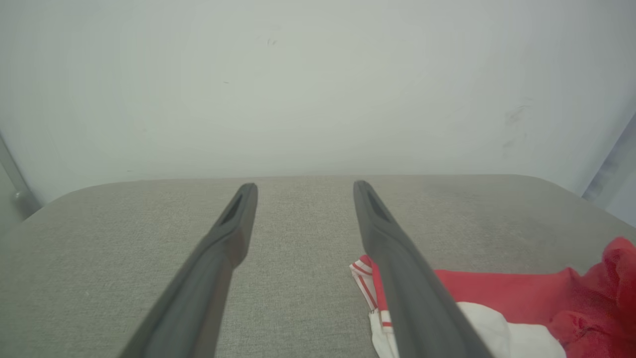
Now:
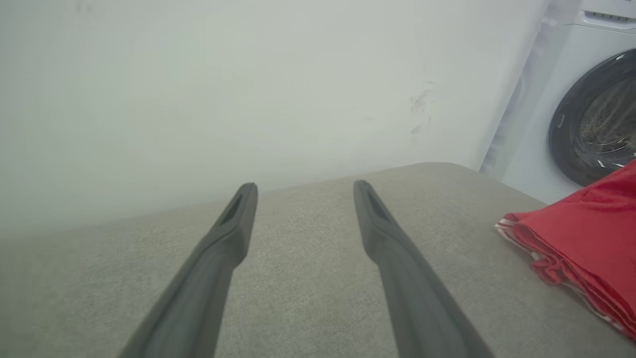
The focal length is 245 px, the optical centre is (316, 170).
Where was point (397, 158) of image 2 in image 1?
[484, 168]
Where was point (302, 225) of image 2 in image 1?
[397, 197]
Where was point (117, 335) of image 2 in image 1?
[297, 225]
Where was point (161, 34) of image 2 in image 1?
[313, 58]
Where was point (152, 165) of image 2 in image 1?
[290, 146]
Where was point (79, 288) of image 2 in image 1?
[271, 203]
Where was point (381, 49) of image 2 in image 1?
[480, 68]
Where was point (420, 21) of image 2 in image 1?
[524, 43]
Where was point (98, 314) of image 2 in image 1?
[285, 216]
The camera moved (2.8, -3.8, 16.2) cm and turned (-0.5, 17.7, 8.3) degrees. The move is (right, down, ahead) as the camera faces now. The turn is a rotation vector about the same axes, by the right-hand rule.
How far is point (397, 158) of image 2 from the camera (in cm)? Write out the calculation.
In image 1: (484, 168)
Lens distortion: small
Corrected for the turn = (484, 168) rotated by (0.5, -17.7, -8.3) degrees = (388, 150)
Parallax in x = 388 - 397 = -9 px, too small to triangulate
Depth ≈ 78.2 cm
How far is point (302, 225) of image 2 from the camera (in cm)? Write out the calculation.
In image 1: (397, 197)
Lens distortion: small
Corrected for the turn = (397, 197) rotated by (0.5, -17.7, -8.3) degrees = (321, 187)
Parallax in y = 187 - 225 = -38 px
Pixels from centre = 187 - 170 = 17 px
Depth = (focal length · move down - pixels from centre · move ahead) / parallax = (245 · (-3.8) - 17 · 16.2) / (-38) = (-931 - 275.4) / (-38) = -1206.4 / (-38) = 31.7 cm
